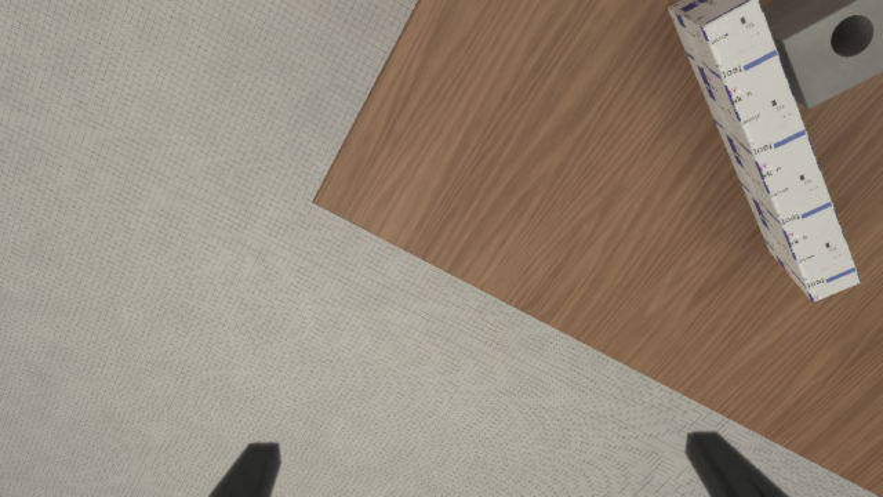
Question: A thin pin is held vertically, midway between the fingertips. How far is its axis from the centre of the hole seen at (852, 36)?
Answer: 9.1 inches

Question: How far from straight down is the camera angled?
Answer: 27°

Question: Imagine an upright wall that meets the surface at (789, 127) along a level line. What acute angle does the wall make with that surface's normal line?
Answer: 0°

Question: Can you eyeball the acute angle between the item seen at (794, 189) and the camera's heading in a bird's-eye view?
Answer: 34°

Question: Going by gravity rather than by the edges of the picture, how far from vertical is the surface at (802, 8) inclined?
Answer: 0°

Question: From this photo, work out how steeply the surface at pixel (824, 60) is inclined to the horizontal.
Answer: 0°

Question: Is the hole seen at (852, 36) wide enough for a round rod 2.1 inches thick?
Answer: no

